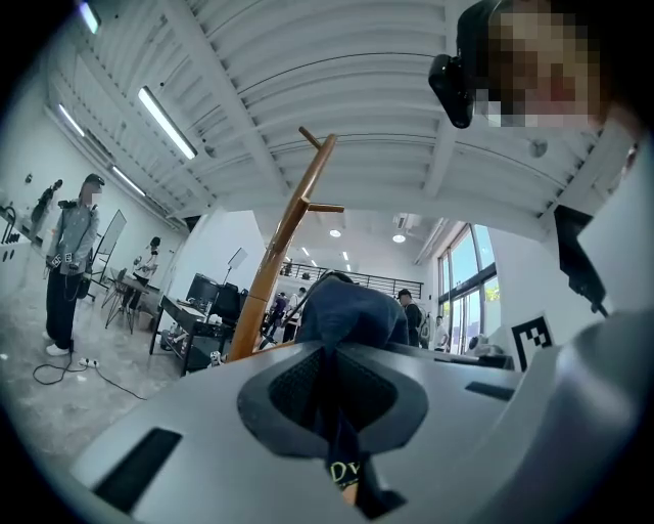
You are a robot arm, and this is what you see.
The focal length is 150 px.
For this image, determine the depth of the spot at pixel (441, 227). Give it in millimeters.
The depth of the spot at pixel (441, 227) is 4669 mm.
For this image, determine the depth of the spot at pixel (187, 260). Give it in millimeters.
The depth of the spot at pixel (187, 260) is 2246 mm.
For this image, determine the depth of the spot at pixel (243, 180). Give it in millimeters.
The depth of the spot at pixel (243, 180) is 2211 mm.
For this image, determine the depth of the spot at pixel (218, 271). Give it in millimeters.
The depth of the spot at pixel (218, 271) is 3027 mm.
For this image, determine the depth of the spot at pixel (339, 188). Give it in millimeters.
The depth of the spot at pixel (339, 188) is 1900 mm.
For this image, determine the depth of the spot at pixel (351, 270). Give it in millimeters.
The depth of the spot at pixel (351, 270) is 6944 mm.
